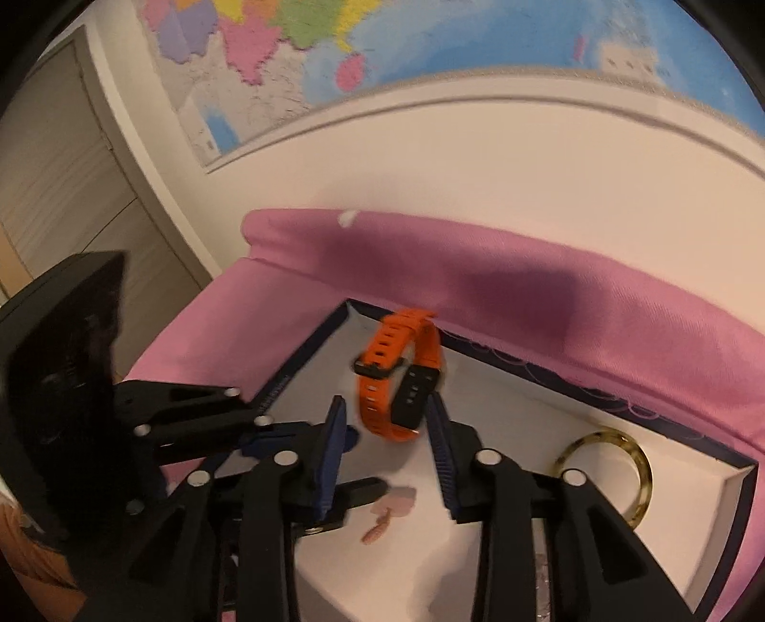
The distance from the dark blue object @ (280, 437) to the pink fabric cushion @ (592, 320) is 0.193 m.
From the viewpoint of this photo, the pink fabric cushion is 0.155 m away.
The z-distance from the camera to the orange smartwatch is 0.157 m.
